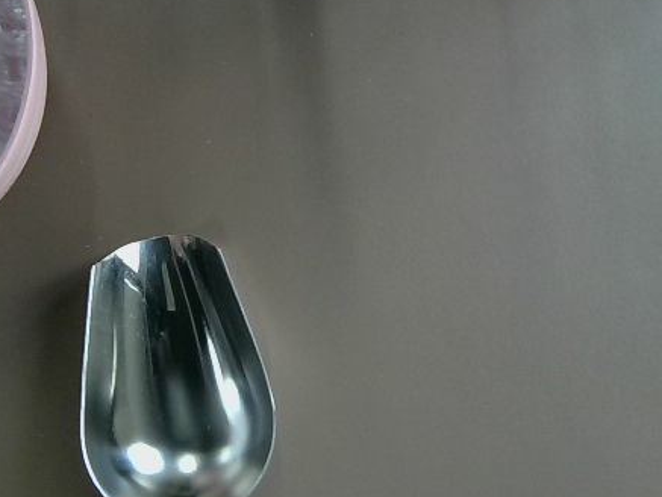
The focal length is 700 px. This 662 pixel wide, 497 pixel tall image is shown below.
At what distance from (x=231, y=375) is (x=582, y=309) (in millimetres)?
198

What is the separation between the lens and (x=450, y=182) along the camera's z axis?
0.399 meters

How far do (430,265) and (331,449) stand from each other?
0.116m

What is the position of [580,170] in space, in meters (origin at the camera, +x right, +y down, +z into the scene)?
(0.139, -0.044, 0.404)

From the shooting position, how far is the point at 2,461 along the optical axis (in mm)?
375

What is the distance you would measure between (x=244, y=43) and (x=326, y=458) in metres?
0.236

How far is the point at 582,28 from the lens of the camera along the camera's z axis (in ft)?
1.333

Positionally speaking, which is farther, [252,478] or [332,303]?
[332,303]

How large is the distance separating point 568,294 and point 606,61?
0.133 m

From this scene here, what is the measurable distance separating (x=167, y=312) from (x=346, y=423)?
0.116 m

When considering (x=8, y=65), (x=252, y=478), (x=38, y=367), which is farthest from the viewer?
(x=38, y=367)

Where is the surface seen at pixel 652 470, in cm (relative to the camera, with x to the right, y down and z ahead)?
(17.7, 12.3, 40.4)

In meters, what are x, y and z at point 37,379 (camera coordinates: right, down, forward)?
(-0.163, 0.073, 0.378)

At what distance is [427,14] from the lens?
39.9 cm

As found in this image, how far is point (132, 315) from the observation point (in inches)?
14.32

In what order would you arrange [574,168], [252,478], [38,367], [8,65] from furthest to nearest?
[574,168], [38,367], [252,478], [8,65]

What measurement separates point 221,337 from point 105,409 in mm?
70

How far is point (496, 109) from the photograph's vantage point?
401 mm

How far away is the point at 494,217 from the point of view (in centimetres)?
40.0

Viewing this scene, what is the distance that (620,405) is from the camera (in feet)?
1.323

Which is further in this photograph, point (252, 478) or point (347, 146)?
point (347, 146)

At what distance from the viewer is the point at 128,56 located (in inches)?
15.18

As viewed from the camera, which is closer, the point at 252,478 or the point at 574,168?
the point at 252,478
